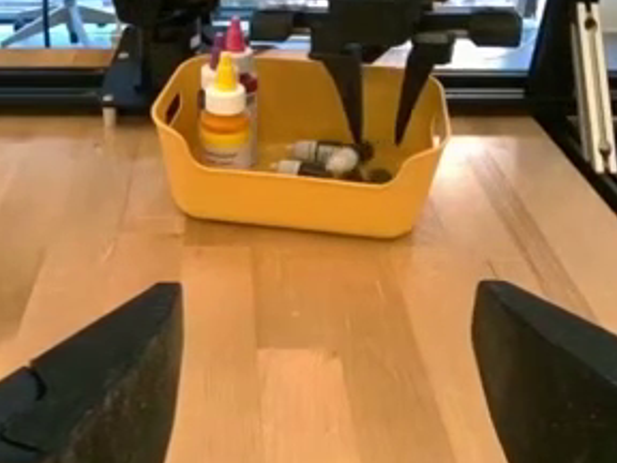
Q1. How far back from the lens is the surface at (577, 18) (cm)? Answer in JSON.
A1. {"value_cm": 62.2}

Q2. What distance separates the surface at (11, 35) from the surface at (170, 389) (cm)? Answer in JSON.
A2. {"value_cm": 299.6}

Q3. Estimate depth: the surface at (170, 389). Report lengths in cm. Answer in JSON.
A3. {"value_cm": 9.7}

